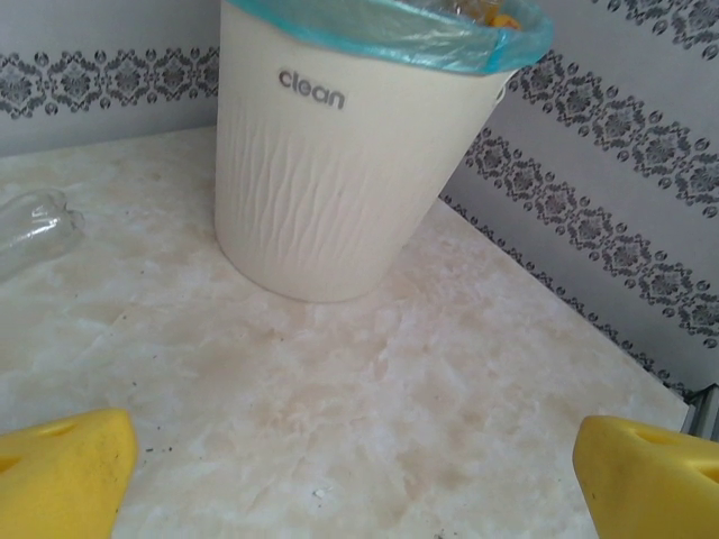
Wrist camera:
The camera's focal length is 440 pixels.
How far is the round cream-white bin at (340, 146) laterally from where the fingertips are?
1.1 cm to the left, roughly.
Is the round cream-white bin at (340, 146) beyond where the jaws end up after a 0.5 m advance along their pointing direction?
no
